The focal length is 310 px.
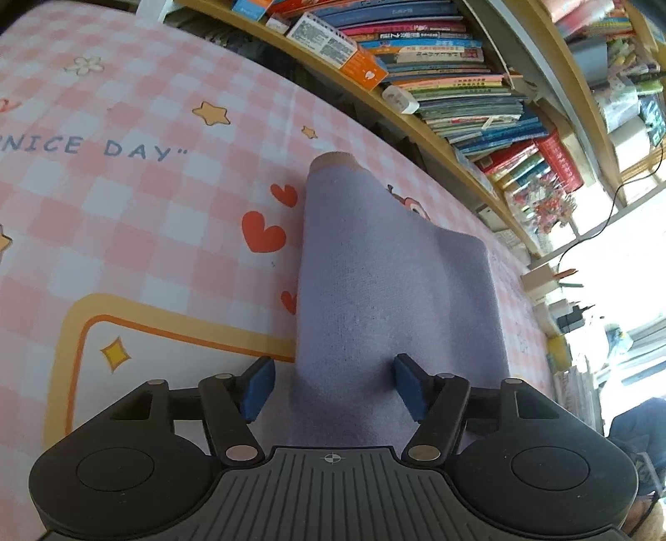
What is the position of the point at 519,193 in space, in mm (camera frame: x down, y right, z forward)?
(-208, 410, 580)

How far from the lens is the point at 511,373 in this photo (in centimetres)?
36.6

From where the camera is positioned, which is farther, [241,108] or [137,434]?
[241,108]

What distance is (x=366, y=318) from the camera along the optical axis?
0.153m

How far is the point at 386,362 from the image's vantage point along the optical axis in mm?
146

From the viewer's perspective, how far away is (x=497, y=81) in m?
0.390

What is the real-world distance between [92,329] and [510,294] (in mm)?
566

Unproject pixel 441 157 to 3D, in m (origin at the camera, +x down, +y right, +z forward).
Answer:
(-0.216, 0.179, 0.467)

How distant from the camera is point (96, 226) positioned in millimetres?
131

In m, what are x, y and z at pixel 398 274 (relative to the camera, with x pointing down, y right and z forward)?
(-0.007, 0.038, 0.184)

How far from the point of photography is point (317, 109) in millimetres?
336

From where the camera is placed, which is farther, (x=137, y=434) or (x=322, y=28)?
(x=322, y=28)

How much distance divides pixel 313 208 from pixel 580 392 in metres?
0.585

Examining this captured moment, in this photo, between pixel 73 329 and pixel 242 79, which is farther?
pixel 242 79

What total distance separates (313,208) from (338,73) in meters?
0.282

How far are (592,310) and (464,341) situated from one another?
1.997 ft

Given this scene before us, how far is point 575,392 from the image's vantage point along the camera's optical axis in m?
0.431

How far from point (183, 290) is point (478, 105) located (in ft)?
1.759

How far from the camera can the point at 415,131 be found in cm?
42.0

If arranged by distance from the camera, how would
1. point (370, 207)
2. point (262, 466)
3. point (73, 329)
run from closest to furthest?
point (262, 466) → point (73, 329) → point (370, 207)

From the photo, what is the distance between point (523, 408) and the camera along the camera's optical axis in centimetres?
7.6

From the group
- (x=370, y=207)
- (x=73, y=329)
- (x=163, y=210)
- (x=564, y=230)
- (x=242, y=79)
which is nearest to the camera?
(x=73, y=329)

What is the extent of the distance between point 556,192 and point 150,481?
77.1 cm
